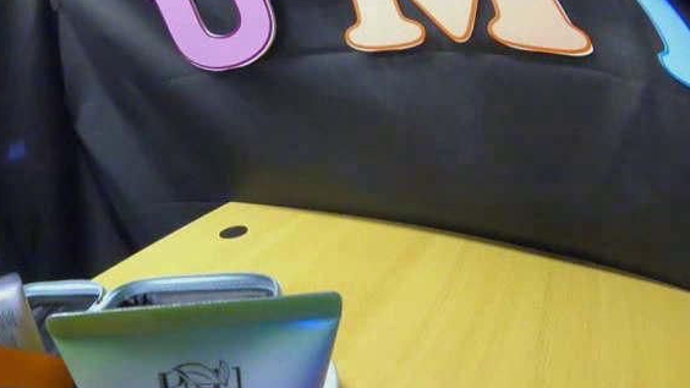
> Which would the camera see as farther away: the spot at (385, 41) or the suitcase at (171, 291)? Use a full sentence.
Of the spot at (385, 41) and the suitcase at (171, 291), the one with the larger depth is the spot at (385, 41).
> Depth check: is the spot at (107, 333) in front of the spot at (390, 294) from the camera's point of view? (yes/no)
yes
> Distance, the suitcase at (171, 291) to the spot at (390, 294)? Answer in cm. Roughly is fine. Use a full sentence.
A straight line from the suitcase at (171, 291) to the spot at (390, 294) would be 28 cm long.
> How far is the spot at (365, 102) from where the picture was taken? Answer in cm. Roughly is fine. Use a full sentence.
Seen from the camera, the spot at (365, 102) lies at a depth of 63 cm.
> How far is it from the spot at (385, 41) over to the spot at (137, 329)? Answer in cm. Roughly is fine. Use a full sentence.
Measured in 3D, the distance from the spot at (385, 41) to the spot at (137, 329) is 61 cm.
> Checking: how far is the spot at (463, 331) from my camera right now? Answer in cm. Roughly is fine. Use a full sentence.
The distance between the camera and the spot at (463, 331) comes out to 42 cm.
